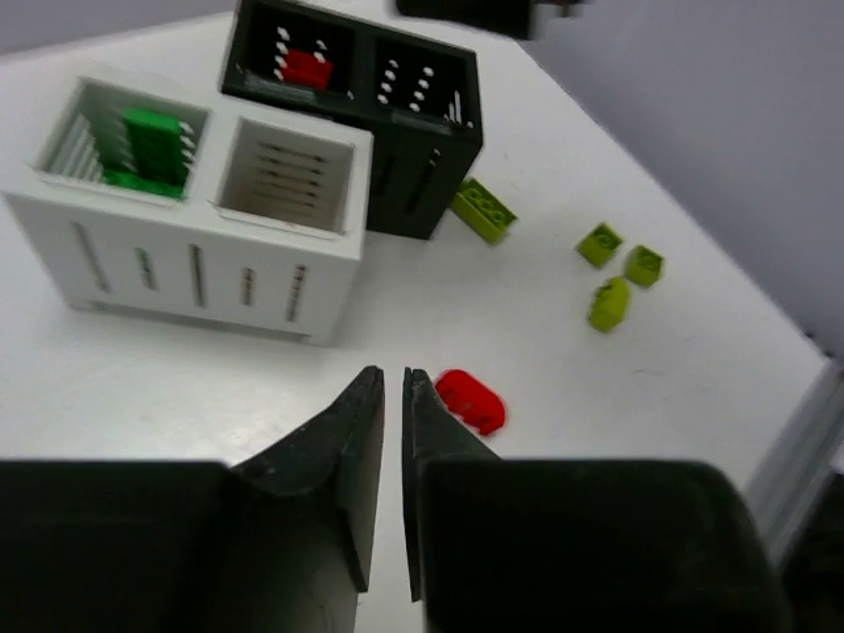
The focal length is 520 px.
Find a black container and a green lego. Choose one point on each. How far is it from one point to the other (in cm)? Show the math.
Black container: pixel (402, 86), depth ≈ 44.5 cm
Green lego: pixel (476, 205), depth ≈ 50.7 cm
Offset in the image plane ≈ 11.4 cm
Depth offset = 50.7 - 44.5 = 6.2 cm
Distance = sqrt(offset in the image plane^2 + depth offset^2) = sqrt(11.4^2 + 6.2^2) = 13.0 cm
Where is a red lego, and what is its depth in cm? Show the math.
Position in the image: (464, 394)
Opposite edges: (441, 377), (502, 425)
Size in the image = sqrt((502 - 441)^2 + (425 - 377)^2) = 78 px
Physical size ≈ 6.0 cm
Depth = focal length * physical size / size in the image = 520 * 6.0 / 78 = 40.0 cm
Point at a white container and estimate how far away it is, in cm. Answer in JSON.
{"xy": [259, 247], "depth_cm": 29.8}
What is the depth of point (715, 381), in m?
0.52
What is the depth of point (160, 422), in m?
0.36
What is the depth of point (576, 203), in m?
0.58
